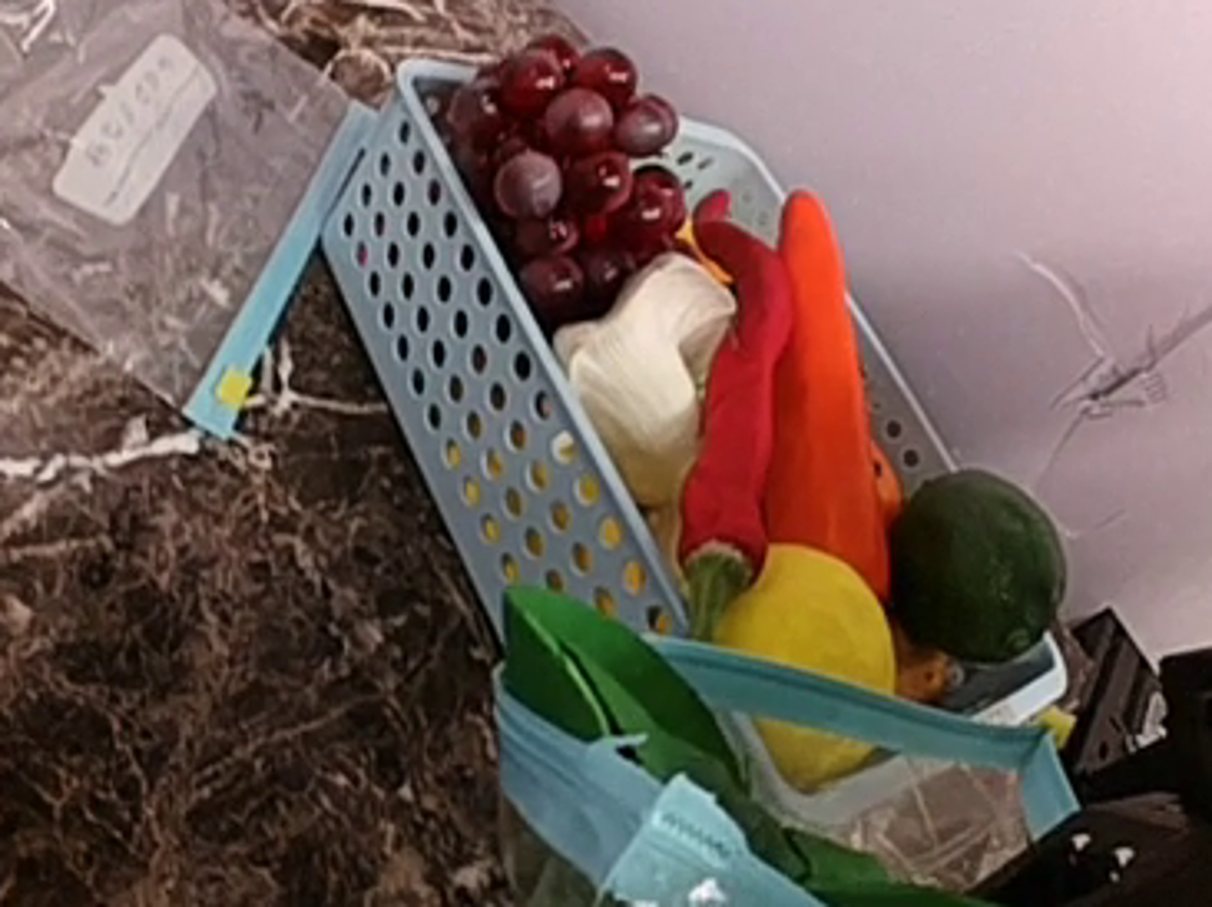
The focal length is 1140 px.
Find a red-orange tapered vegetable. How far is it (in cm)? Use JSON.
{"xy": [819, 402], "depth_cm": 39.9}
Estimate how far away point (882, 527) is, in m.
0.402
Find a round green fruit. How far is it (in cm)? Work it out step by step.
Position in the image: (978, 561)
Endpoints: (978, 471), (978, 663)
Apparent size = 663 - 471 = 192 px
True size ≈ 7.3 cm
Distance from the camera = focal length × true size / apparent size = 1140 × 7.3 / 192 = 43.3 cm
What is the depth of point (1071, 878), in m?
0.172
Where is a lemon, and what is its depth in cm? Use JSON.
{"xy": [809, 620], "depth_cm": 31.9}
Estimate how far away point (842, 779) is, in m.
0.308
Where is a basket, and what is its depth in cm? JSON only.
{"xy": [465, 369], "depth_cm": 35.4}
